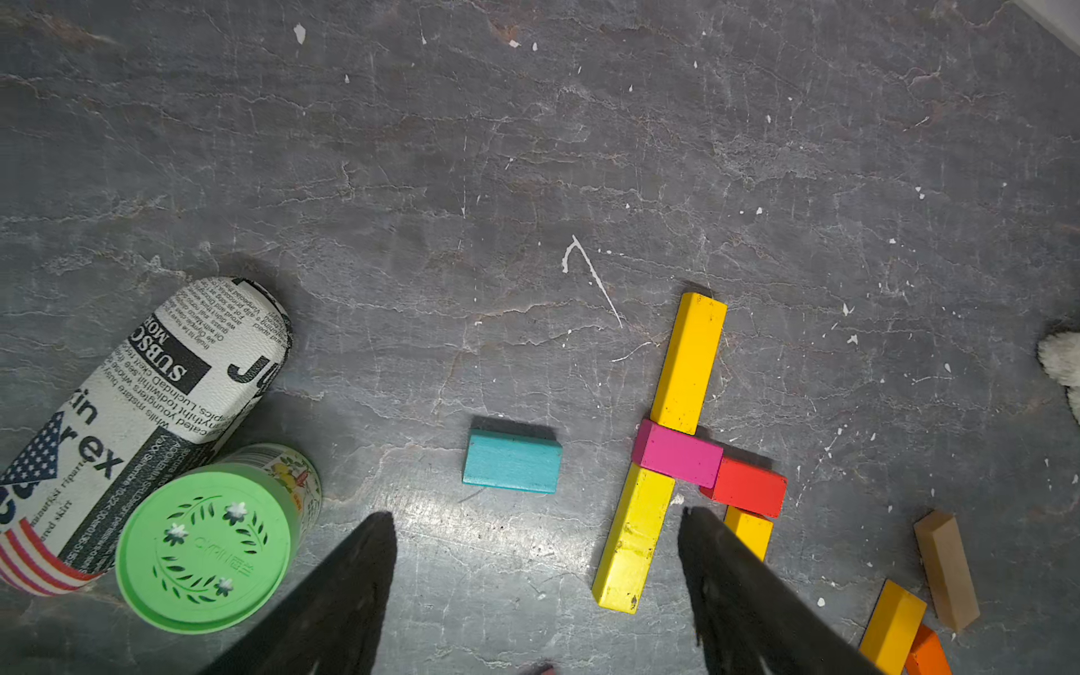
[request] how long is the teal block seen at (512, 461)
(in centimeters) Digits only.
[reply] 6.0
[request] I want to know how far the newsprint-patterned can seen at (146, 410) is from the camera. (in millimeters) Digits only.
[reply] 175
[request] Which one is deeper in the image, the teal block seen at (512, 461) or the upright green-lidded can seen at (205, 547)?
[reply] teal block
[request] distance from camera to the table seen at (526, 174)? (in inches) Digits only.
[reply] 10.1
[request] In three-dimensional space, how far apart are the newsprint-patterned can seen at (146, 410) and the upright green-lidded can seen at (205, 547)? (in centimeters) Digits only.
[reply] 6.5
